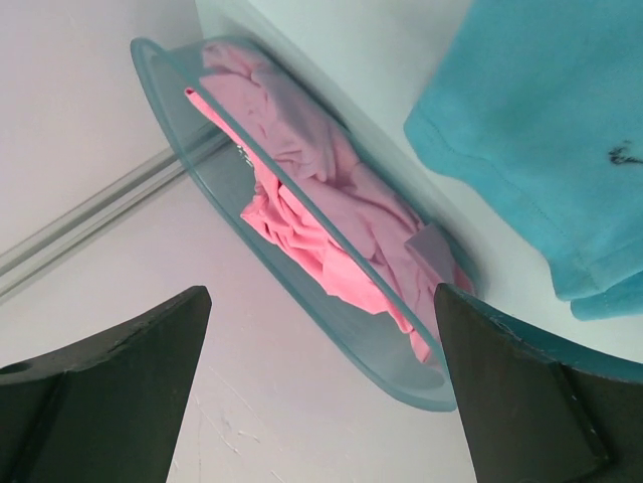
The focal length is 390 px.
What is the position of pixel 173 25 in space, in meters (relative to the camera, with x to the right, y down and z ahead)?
(-0.138, -0.198, 0.353)

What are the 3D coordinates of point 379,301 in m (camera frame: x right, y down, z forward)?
(0.054, 0.056, 0.393)

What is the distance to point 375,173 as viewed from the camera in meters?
0.292

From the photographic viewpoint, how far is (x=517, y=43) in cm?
14.9

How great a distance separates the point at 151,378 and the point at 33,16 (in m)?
0.297

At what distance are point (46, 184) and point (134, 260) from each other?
0.119 metres

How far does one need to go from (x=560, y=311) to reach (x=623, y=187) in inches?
4.33

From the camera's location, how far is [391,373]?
394mm

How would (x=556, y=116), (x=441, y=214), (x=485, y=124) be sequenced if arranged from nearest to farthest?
(x=556, y=116) < (x=485, y=124) < (x=441, y=214)

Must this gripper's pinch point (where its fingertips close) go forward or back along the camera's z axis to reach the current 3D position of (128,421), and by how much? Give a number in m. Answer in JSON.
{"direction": "back", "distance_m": 0.062}

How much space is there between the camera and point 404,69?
0.210m

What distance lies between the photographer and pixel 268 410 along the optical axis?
0.421 m

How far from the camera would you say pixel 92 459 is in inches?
2.96

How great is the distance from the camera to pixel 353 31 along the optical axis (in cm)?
22.2

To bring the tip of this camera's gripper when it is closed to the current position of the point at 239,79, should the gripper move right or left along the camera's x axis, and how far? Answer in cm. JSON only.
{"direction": "left", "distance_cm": 7.0}

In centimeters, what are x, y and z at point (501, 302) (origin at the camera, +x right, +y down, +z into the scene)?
(12.7, 4.1, 28.1)

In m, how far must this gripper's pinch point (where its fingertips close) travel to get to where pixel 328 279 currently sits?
0.271

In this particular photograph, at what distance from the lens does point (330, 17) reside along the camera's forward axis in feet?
0.750

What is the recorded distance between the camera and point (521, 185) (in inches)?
7.36

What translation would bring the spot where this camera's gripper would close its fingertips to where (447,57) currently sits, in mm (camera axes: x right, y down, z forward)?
(56, -100, 23)

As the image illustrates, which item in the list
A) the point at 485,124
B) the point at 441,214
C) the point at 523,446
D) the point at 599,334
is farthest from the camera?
the point at 441,214

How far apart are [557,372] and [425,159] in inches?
6.03

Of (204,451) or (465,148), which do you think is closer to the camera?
(465,148)

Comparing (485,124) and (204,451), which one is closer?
(485,124)

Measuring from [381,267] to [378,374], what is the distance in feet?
0.450

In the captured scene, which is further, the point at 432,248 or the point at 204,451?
the point at 204,451

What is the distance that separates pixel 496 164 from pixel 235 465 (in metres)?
0.380
